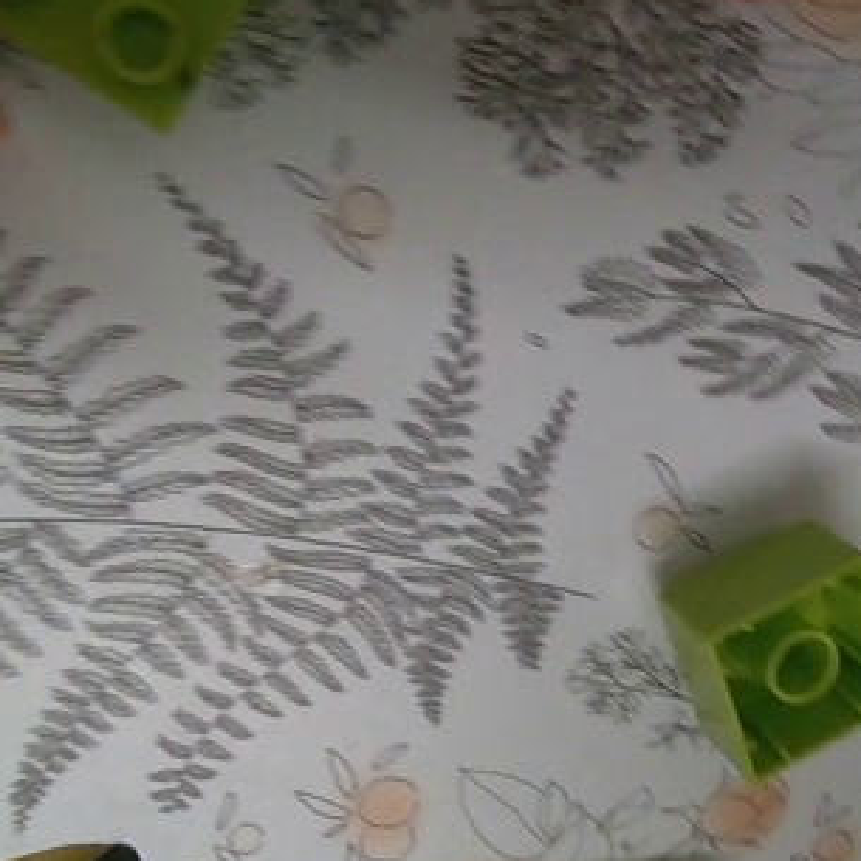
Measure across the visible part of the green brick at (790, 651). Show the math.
True size ≈ 3.6 cm
Endpoints: (740, 549), (834, 739)
Size in the image = √((834 − 740)² + (739 − 549)²) = 212 px
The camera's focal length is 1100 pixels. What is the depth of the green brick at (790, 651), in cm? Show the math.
Distance = focal length × true size / size in the image = 1100 × 3.6 / 212 = 18.7 cm
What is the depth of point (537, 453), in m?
0.180
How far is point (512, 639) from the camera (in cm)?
18.9
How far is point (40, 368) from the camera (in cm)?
15.2
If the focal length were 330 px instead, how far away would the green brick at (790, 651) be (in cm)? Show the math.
Distance = focal length × true size / size in the image = 330 × 3.6 / 212 = 5.6 cm
